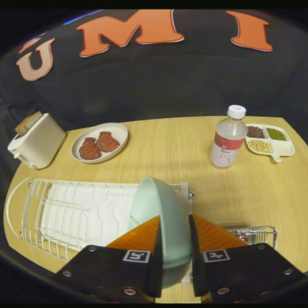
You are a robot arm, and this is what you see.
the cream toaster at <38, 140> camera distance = 41.7 centimeters
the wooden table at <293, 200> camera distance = 26.2 centimeters
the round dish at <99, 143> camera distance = 47.5 centimeters
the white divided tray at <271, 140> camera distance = 37.4 centimeters
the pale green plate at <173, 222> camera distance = 10.4 centimeters
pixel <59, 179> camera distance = 43.1 centimeters
